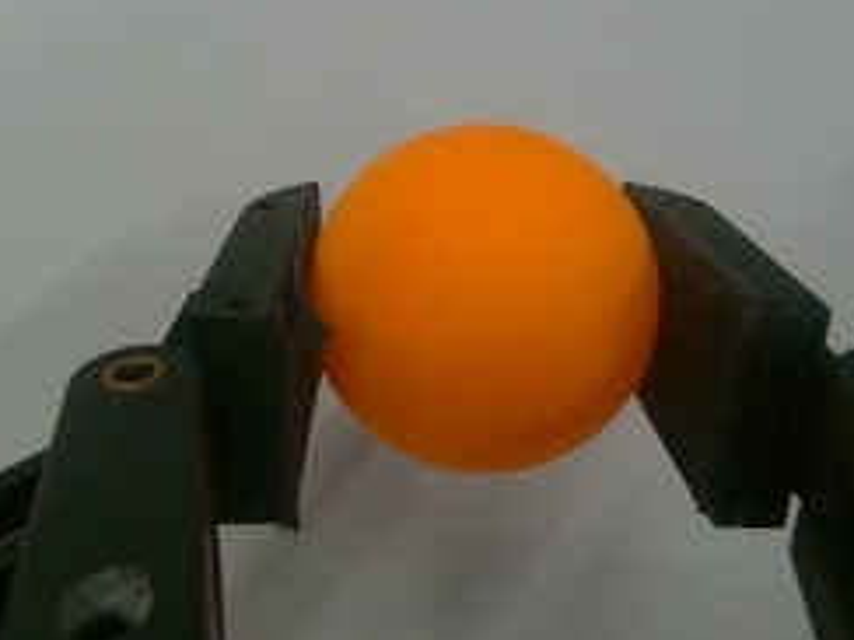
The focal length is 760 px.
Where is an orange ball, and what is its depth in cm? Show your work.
Position in the image: (481, 271)
Edge pixels: (331, 326), (651, 268)
Apparent size = sqrt((651 - 331)**2 + (326 - 268)**2) = 325 px
Real size ~ 3.9 cm
Distance = focal length * real size / apparent size = 760 * 3.9 / 325 = 9.1 cm
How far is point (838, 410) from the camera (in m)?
0.071
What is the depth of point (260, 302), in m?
0.079
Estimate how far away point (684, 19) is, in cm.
18.4
